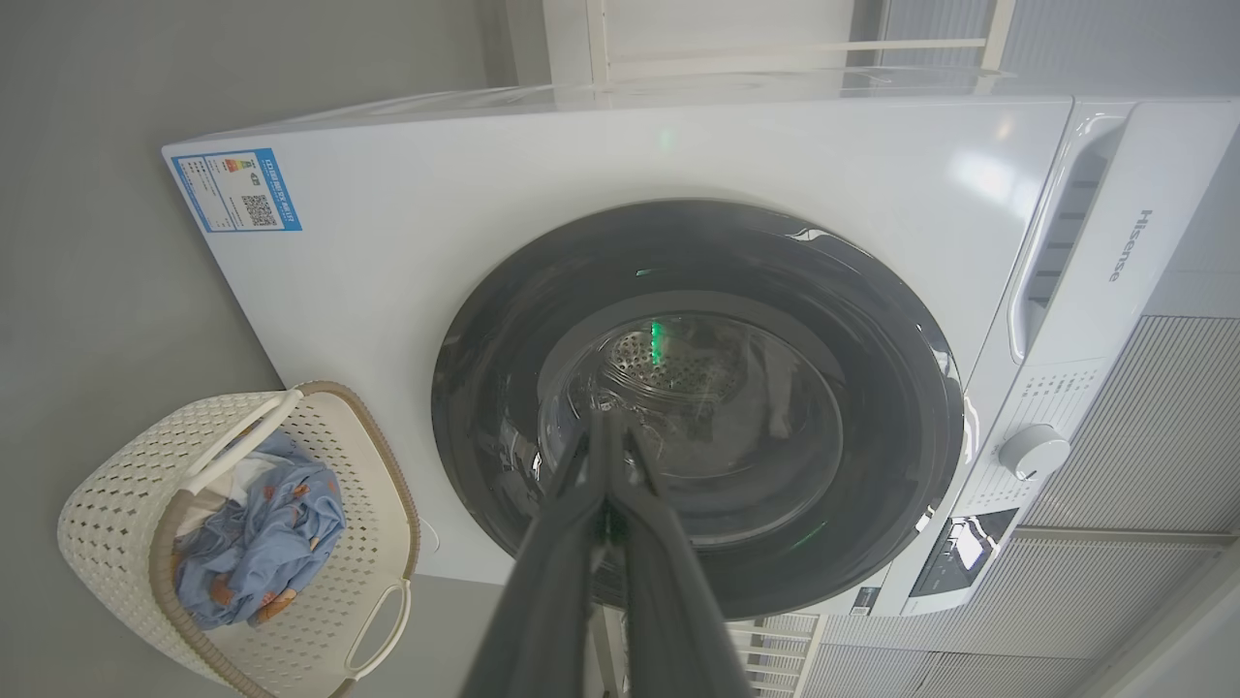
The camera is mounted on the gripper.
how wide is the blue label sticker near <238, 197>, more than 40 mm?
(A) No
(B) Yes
B
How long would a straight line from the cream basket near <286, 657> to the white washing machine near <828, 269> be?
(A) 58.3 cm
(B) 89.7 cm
A
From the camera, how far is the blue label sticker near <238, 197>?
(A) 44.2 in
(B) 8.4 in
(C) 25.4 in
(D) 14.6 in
D
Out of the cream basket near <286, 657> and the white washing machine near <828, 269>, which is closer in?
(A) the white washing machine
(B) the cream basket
A
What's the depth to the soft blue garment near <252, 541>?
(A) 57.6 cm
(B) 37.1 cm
B
